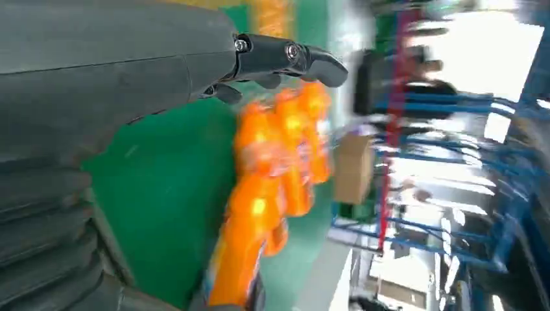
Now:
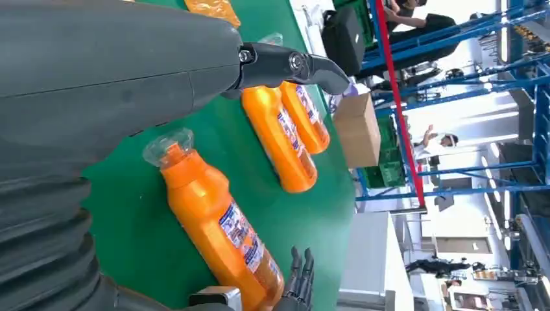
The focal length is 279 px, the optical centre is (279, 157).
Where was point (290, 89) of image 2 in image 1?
[313, 121]
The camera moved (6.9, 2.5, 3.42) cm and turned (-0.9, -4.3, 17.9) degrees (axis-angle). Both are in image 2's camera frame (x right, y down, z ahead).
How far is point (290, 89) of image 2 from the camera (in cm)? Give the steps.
Same point in image 1: (313, 121)
Lens distortion: small
With the camera's turn undone = (313, 121) rotated by (0.9, 4.3, -17.9) degrees = (321, 104)
Parallax in x = 321 - 290 = 31 px
Pixels from centre = 321 - 279 = 42 px
Depth = (focal length · move right - pixels from centre · move ahead) / parallax = (279 · 6.9 - 42 · 3.42) / 31 = (1925.1 - 143.64) / 31 = 1781.46 / 31 = 57.5 cm
